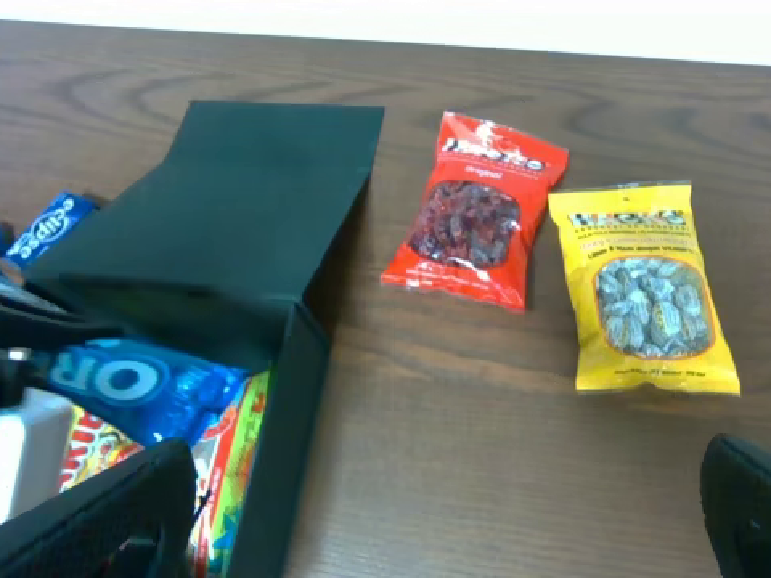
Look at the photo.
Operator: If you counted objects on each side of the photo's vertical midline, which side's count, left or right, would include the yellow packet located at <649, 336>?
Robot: Right
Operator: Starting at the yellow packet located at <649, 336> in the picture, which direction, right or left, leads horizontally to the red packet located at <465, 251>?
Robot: Left
